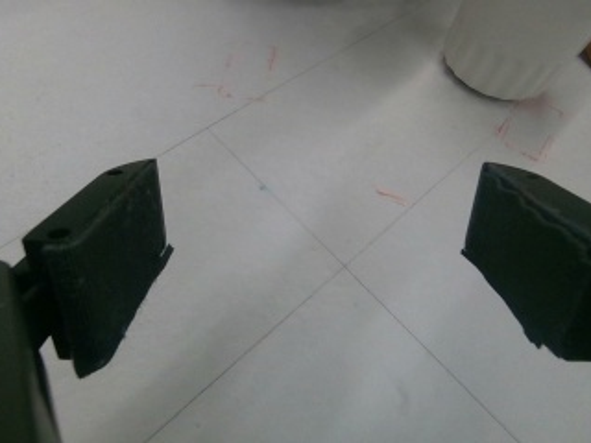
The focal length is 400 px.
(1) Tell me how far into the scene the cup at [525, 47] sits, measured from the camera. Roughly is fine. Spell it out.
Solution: seven inches
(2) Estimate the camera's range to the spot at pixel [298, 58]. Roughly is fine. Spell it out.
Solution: nine inches
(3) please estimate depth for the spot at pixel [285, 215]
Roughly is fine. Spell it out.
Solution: seven inches
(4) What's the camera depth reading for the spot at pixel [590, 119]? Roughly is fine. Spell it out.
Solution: nine inches
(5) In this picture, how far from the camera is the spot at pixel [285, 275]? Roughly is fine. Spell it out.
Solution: six inches
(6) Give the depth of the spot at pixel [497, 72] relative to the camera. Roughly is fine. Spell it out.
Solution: eight inches
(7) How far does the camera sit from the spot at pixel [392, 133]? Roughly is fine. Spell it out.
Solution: eight inches
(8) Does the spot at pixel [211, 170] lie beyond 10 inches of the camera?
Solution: no
